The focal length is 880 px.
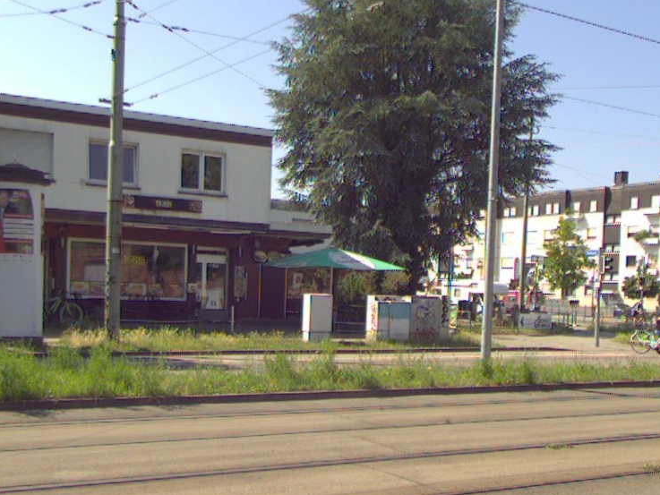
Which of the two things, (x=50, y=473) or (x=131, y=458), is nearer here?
(x=50, y=473)

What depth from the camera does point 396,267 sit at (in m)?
35.9

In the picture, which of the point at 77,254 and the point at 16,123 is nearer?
the point at 16,123

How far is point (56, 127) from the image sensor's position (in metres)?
28.0

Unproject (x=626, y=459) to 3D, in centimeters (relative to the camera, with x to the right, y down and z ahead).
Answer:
(281, 195, 845)

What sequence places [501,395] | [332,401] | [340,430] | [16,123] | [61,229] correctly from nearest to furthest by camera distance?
1. [340,430]
2. [332,401]
3. [501,395]
4. [16,123]
5. [61,229]

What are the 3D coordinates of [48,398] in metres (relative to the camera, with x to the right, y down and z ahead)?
(-3.41, 1.75, 10.37)

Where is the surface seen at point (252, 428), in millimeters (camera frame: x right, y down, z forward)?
(-844, 1872, 9341)

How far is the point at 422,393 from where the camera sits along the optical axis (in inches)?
509

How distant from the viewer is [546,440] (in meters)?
9.32

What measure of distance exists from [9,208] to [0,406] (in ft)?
37.2

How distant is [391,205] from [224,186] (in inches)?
547

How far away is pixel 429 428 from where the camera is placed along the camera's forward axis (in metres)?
9.79

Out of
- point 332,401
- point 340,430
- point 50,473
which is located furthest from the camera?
point 332,401

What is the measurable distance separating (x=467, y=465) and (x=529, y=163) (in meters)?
35.8

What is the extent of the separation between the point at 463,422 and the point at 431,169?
33.6 m

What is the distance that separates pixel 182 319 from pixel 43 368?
15860 mm

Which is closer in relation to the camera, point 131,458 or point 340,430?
point 131,458

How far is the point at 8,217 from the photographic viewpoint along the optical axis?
2031 centimetres

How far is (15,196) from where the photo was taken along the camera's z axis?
20.4 m

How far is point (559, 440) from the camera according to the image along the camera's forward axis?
9244 millimetres

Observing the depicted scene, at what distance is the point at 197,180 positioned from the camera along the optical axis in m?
30.8

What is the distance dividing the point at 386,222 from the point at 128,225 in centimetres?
1590
